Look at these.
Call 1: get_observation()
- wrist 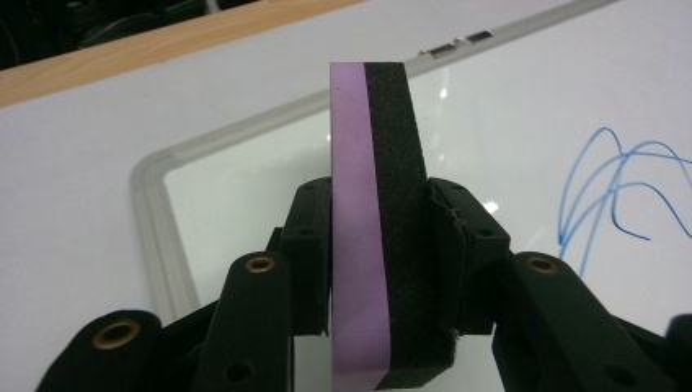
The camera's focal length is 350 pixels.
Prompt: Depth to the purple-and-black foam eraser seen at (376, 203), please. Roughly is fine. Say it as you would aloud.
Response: nine centimetres

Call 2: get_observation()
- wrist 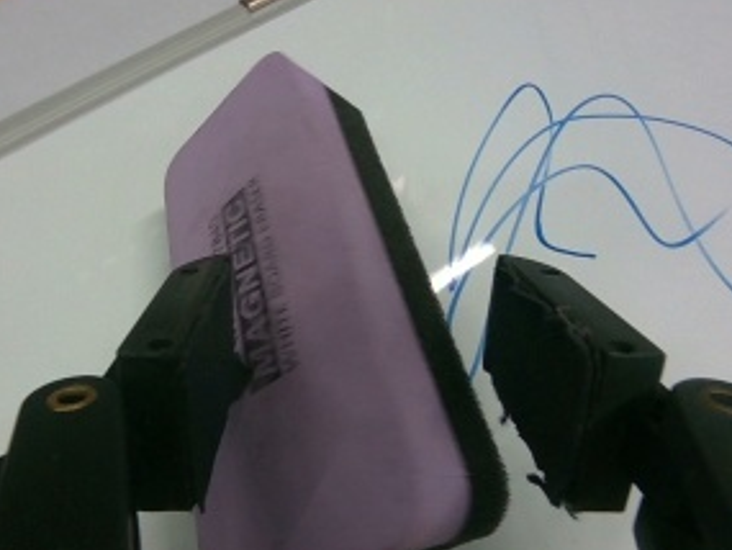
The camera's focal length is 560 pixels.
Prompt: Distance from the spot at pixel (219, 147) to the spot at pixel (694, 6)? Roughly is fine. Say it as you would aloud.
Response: twenty centimetres

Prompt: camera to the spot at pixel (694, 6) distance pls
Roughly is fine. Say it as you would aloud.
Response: twenty-three centimetres

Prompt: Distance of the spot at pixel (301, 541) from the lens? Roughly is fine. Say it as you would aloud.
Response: eight centimetres

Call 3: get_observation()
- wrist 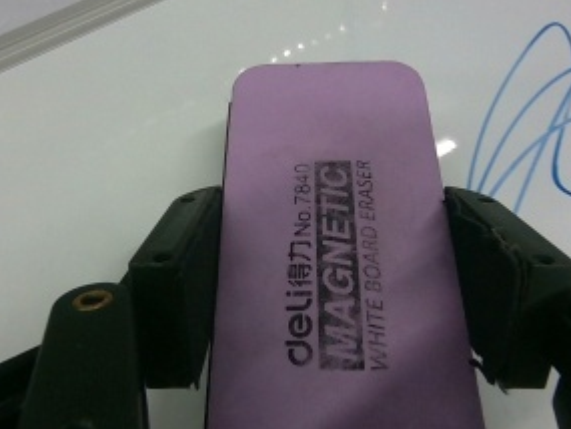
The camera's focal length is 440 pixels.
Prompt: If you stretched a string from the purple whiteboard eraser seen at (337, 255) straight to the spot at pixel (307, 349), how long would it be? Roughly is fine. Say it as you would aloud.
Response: two centimetres

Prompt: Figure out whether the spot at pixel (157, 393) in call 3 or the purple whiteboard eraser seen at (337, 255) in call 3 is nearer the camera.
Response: the purple whiteboard eraser seen at (337, 255) in call 3

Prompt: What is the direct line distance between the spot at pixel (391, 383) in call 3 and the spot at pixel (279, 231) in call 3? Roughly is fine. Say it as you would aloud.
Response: three centimetres

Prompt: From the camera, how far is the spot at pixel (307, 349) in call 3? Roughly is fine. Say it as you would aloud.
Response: eight centimetres

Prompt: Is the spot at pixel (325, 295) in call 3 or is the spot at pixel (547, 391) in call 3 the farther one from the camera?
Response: the spot at pixel (547, 391) in call 3

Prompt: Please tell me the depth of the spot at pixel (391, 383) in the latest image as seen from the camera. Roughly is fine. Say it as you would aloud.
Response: seven centimetres

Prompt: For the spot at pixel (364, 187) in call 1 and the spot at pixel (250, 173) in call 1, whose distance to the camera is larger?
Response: the spot at pixel (250, 173) in call 1

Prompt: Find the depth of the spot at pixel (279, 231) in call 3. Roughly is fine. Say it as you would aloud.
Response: eight centimetres

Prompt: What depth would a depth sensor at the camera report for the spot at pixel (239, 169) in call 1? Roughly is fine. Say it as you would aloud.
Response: twenty centimetres

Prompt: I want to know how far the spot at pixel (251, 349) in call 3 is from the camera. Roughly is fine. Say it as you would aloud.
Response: eight centimetres

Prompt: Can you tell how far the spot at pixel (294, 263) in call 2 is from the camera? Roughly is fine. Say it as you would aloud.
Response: ten centimetres

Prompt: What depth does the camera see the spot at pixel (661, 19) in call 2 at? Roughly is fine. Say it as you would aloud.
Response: twenty-two centimetres

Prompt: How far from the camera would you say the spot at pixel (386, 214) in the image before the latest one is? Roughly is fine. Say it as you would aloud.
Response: ten centimetres

